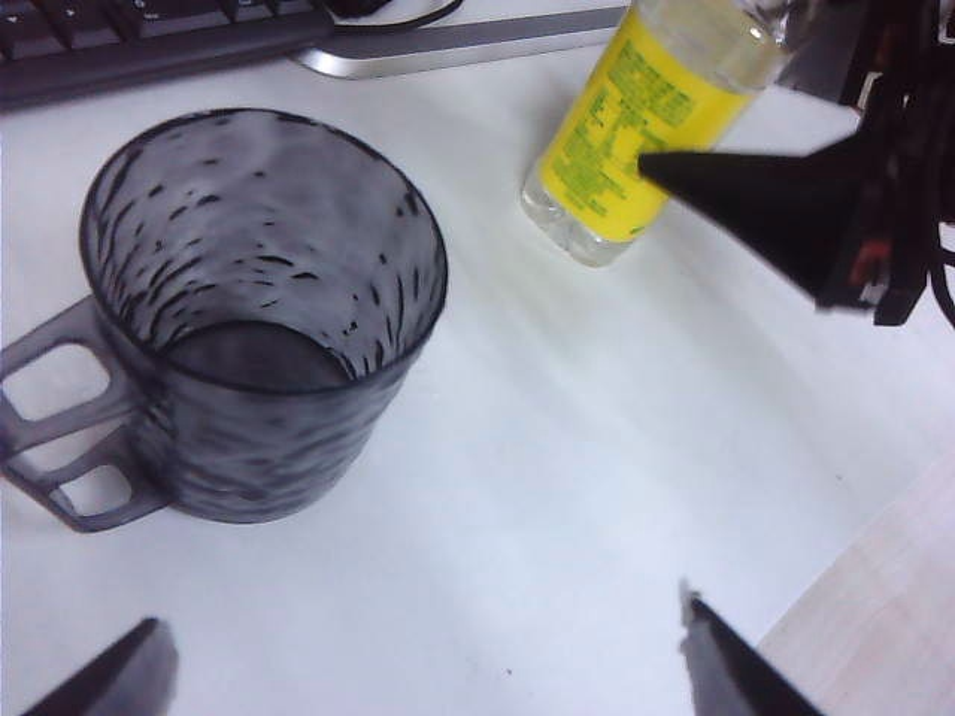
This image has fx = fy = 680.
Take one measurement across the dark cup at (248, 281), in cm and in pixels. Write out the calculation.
Physical size ≈ 12.6 cm
Edge pixels: (117, 527), (331, 127)
Size in the image = √((331 − 117)² + (527 − 127)²) = 454 px
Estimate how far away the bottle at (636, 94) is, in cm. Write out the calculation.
Physical size ≈ 5.0 cm
Edge pixels: (598, 62), (700, 148)
Size in the image = √((700 − 598)² + (148 − 62)²) = 133 px
Distance = focal length × physical size ÷ size in the image = 680 × 5.0 ÷ 133 = 25.6 cm
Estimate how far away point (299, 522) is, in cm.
21.7
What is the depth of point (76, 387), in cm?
21.2
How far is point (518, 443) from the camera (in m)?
0.259
